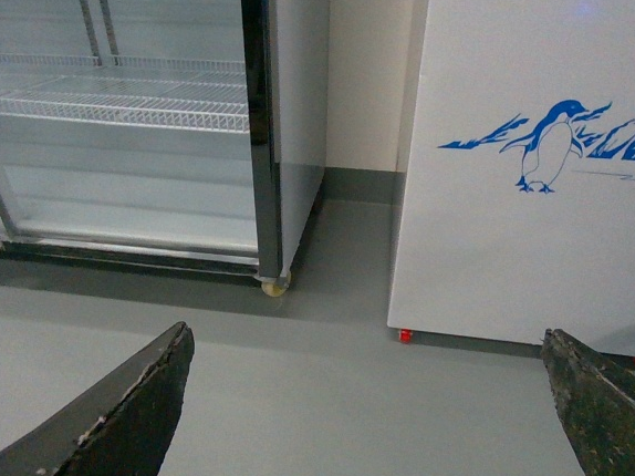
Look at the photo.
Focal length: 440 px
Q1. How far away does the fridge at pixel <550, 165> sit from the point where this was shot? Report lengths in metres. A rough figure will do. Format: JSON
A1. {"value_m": 0.58}

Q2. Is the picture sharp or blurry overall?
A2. Mostly sharp

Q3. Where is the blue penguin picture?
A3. It is on the front of the white appliance on the right.

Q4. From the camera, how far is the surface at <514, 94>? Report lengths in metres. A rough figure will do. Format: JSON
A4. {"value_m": 0.54}

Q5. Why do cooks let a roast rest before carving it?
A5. Resting helps the meat hold on to more of its juices when it is cut.

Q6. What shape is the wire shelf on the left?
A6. Flat and rectangular

